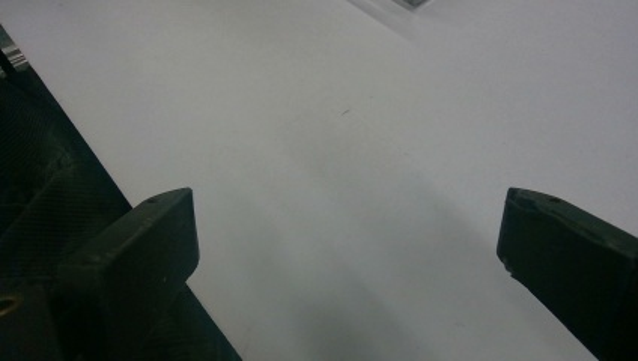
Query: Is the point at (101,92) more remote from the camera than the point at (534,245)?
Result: yes
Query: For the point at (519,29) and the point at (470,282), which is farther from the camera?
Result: the point at (519,29)
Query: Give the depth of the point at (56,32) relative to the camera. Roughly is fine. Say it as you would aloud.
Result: nine inches
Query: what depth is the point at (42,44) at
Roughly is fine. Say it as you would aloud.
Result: eight inches
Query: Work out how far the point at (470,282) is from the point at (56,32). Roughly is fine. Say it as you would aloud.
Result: eleven inches
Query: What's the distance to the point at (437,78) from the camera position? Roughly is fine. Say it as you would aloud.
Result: eight inches
